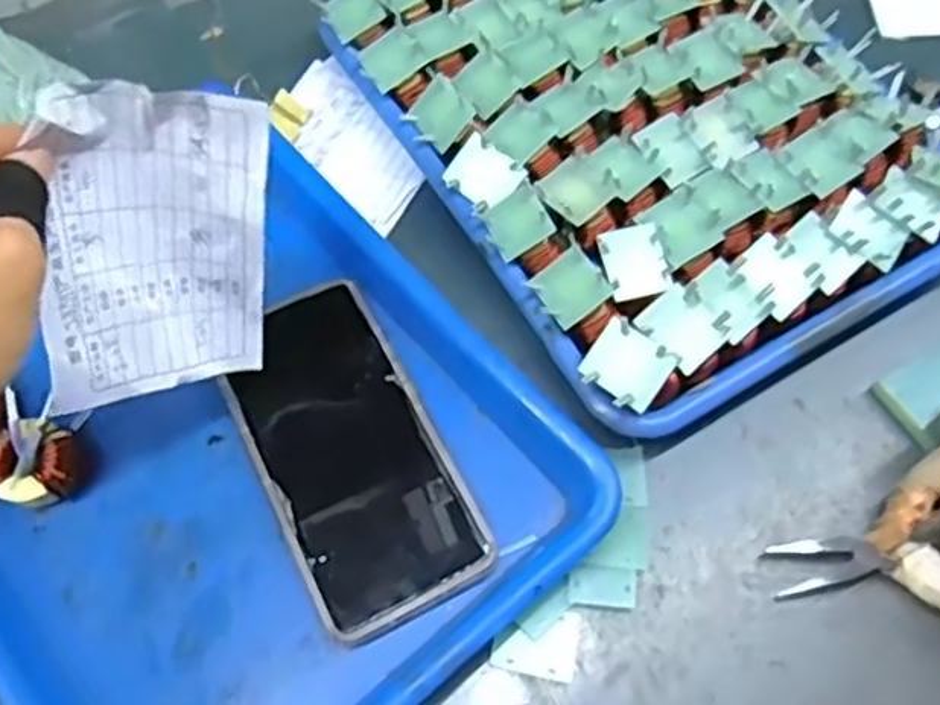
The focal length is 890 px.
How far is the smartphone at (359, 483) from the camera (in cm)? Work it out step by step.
Opposite edges: (268, 312), (424, 606)
True size parallel to the image plane ~ 15.5 cm
Size in pixels = sqrt((424 - 268)**2 + (606 - 312)**2) = 333 px
Distance = focal length * true size / size in pixels = 890 * 15.5 / 333 = 41.4 cm
